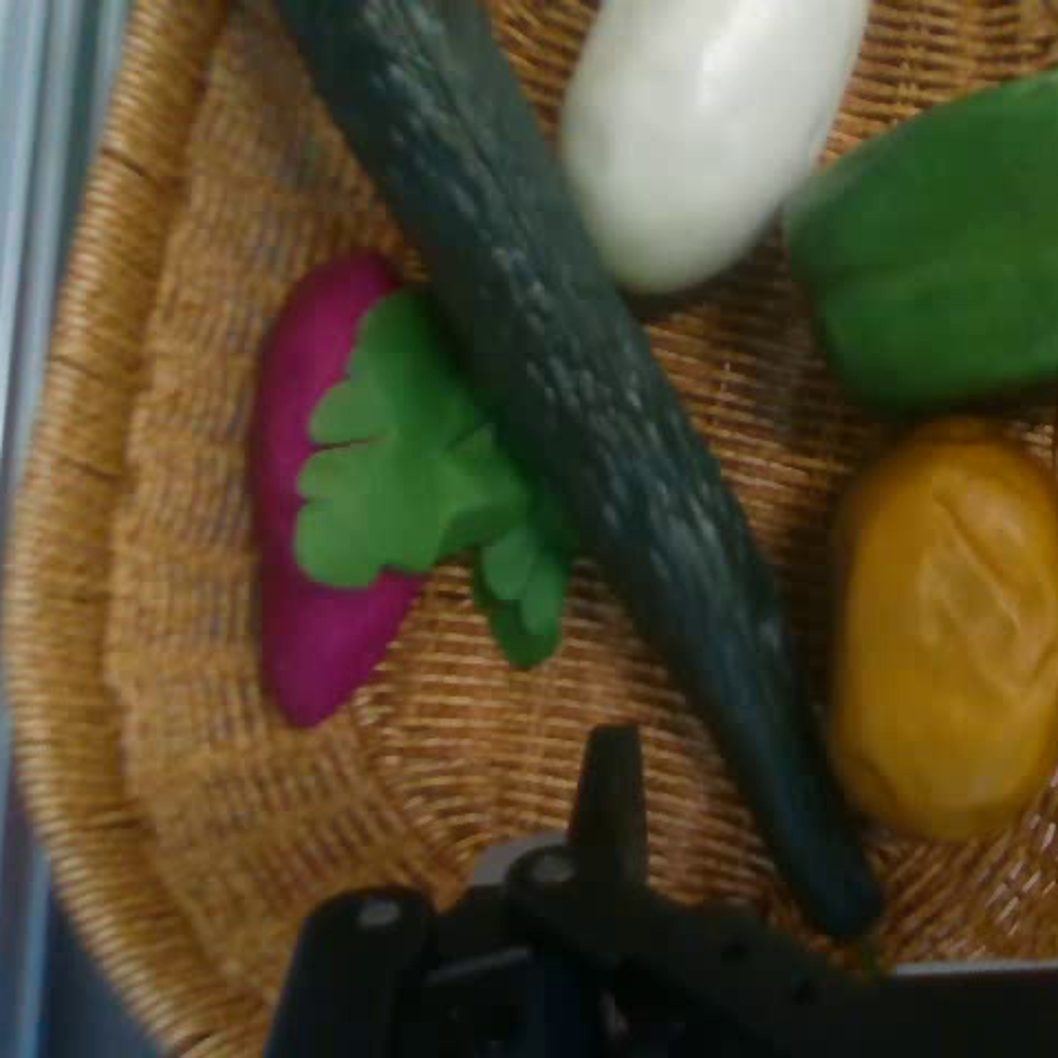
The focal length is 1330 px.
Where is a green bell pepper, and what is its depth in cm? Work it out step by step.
Pixel: (990, 252)
Edges: (961, 99), (1046, 385)
Apparent size = √((1046 - 961)² + (385 - 99)²) = 298 px
Actual size ≈ 6.1 cm
Depth = focal length × actual size / apparent size = 1330 × 6.1 / 298 = 27.2 cm
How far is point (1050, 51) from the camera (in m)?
0.335
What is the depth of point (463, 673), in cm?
34.2
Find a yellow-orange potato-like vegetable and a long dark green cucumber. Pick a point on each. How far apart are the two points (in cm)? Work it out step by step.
Yellow-orange potato-like vegetable: pixel (953, 666), depth ≈ 27.1 cm
Long dark green cucumber: pixel (417, 87), depth ≈ 25.7 cm
Gap in the image plane ≈ 15.5 cm
Depth gap = 27.1 - 25.7 = 1.4 cm
Total distance = √(gap in the image plane² + depth gap²) = √(15.5² + 1.4²) = 15.6 cm
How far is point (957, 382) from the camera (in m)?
0.283
